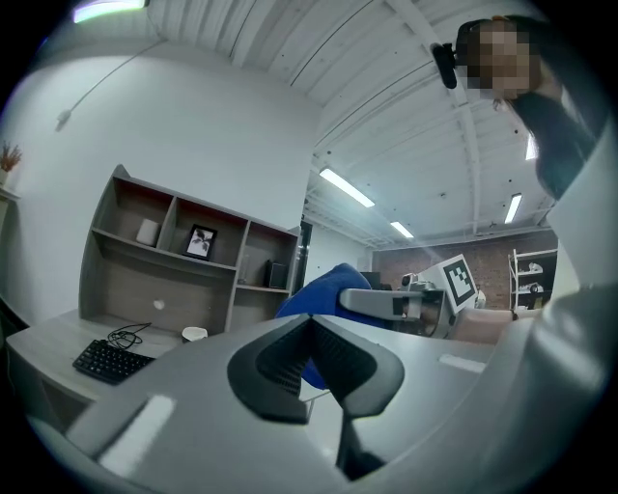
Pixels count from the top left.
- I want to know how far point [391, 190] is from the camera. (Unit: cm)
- 258.2 cm
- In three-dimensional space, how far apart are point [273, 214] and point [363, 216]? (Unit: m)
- 3.436 m
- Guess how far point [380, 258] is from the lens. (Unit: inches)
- 216.8 in
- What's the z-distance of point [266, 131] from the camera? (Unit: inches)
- 33.8 in
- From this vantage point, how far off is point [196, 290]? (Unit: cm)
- 53.7 cm
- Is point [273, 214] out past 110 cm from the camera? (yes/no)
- no
